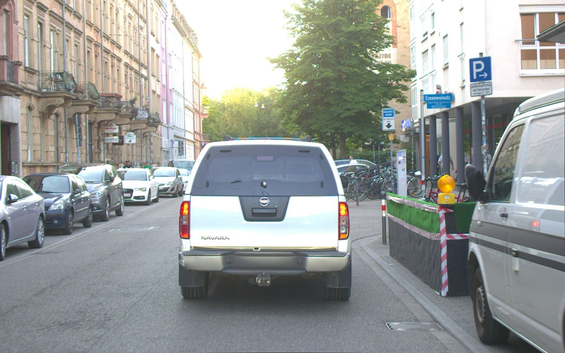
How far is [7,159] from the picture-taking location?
34138 mm

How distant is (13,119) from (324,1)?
2397 centimetres

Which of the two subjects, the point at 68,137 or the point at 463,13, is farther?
the point at 68,137

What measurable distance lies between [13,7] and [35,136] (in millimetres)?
5601

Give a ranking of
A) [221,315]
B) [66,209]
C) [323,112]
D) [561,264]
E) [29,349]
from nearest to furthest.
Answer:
[561,264] → [29,349] → [221,315] → [66,209] → [323,112]

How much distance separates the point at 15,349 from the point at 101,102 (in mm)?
39052

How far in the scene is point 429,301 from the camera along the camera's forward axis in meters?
11.2

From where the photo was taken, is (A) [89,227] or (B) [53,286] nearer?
(B) [53,286]

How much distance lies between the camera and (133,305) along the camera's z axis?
10.8 m

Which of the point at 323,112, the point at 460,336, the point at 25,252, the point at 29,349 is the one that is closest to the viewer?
the point at 29,349

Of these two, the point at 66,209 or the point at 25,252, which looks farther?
the point at 66,209

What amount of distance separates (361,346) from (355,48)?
46366 millimetres

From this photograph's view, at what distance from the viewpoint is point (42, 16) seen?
40.3 metres

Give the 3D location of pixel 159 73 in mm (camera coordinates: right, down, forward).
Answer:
(-9426, -7698, 78189)

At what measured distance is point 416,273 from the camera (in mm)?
13926

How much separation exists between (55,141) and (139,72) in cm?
2646

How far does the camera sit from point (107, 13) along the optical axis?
55.8 metres

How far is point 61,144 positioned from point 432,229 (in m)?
32.5

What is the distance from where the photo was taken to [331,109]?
54.3 metres

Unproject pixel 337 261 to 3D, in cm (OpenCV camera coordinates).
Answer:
(55, 86, 980)

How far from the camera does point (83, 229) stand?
24842 mm

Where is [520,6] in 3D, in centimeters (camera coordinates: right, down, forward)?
(763, -526, 3212)

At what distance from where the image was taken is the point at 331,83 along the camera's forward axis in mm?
54131
